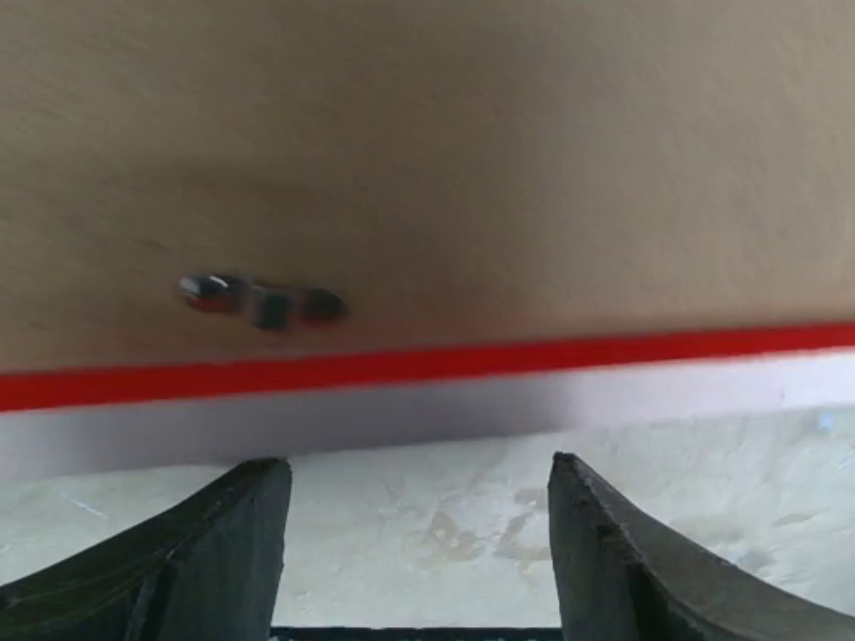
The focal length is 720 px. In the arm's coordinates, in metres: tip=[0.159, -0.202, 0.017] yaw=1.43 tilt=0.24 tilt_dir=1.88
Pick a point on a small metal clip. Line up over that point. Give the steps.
Small metal clip: pixel (259, 299)
Spot straight below the gripper: (412, 440)
Gap right in the picture ≈ -0.025 m
Gap up in the picture ≈ 0.041 m
Picture right, in the arm's axes = (cos(yaw), sin(yaw)) = (cos(1.43), sin(1.43)) = (0.140, 0.990)
Picture up, in the arm's axes = (-sin(yaw), cos(yaw)) = (-0.990, 0.140)
Move = gap right × picture right + gap up × picture up = -0.025 × (0.140, 0.990) + 0.041 × (-0.990, 0.140) = (-0.044, -0.019) m
New position = tip + move = (0.159, -0.202) + (-0.044, -0.019) = (0.115, -0.221) m
Length of the move = √((-0.044)² + (-0.019)²) = 0.048 m
Lined up already (within 0.02 m)? 0.048 ≥ 0.02, so no
